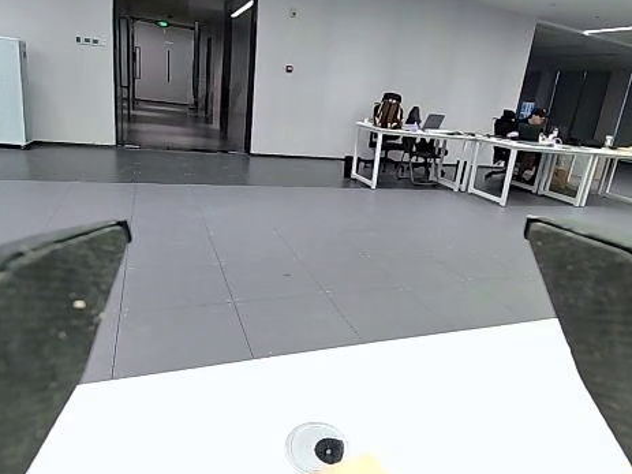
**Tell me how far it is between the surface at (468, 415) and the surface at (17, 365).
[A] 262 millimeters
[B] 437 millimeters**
B

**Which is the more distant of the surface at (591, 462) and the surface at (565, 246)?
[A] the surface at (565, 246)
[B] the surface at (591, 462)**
B

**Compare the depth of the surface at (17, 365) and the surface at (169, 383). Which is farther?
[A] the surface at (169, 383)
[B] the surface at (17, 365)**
A

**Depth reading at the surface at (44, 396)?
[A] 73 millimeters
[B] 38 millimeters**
A

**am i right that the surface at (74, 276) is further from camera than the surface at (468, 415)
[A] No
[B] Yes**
A

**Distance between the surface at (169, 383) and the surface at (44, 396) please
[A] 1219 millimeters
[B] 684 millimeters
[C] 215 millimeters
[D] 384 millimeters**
D

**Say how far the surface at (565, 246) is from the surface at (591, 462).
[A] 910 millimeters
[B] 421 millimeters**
B

